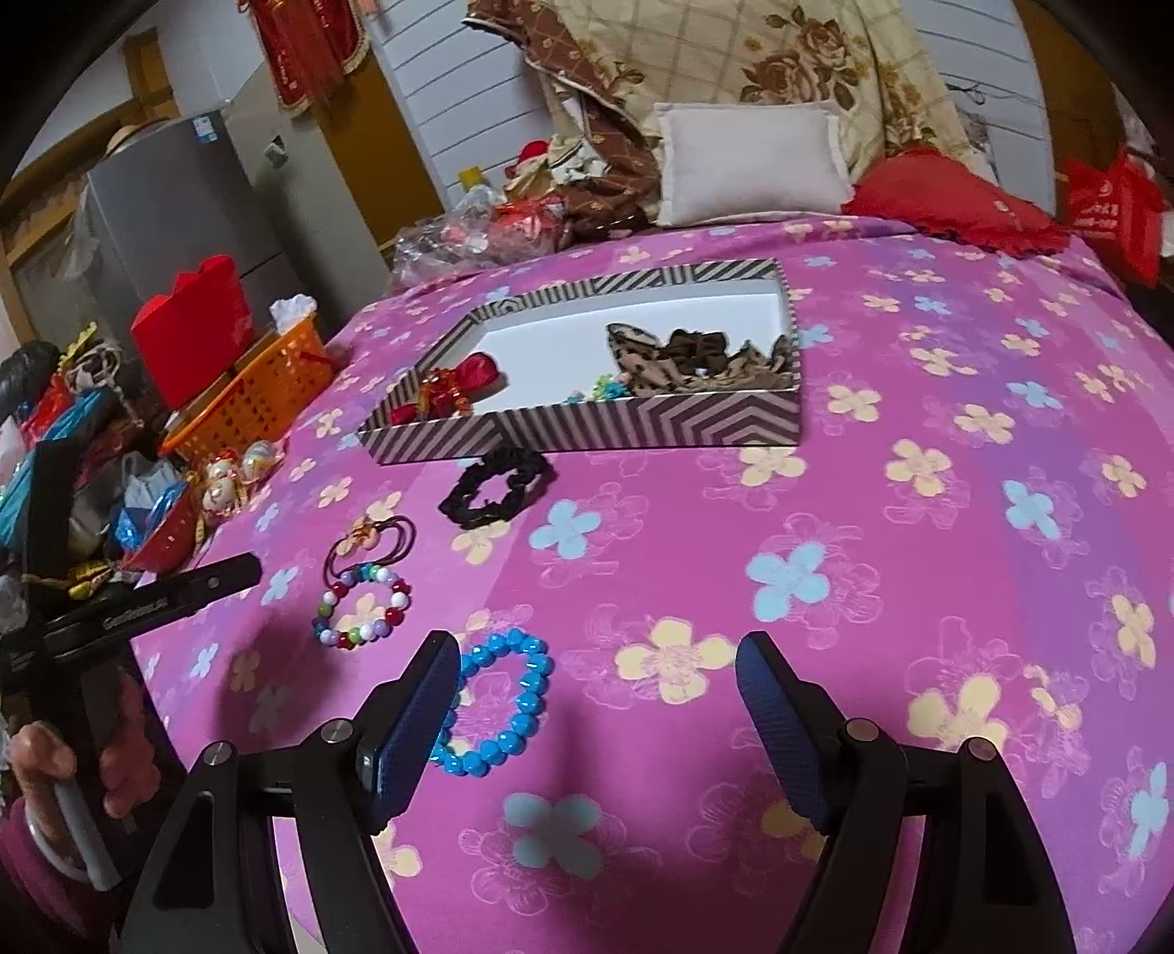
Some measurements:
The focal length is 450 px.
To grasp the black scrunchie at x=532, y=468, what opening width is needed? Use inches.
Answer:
2.5 in.
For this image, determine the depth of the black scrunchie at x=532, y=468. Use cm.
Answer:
25.7 cm.
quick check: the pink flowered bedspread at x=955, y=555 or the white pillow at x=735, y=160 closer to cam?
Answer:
The pink flowered bedspread.
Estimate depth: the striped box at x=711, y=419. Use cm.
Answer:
22.9 cm.
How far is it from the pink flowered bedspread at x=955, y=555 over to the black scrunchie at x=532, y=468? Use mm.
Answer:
226 mm.
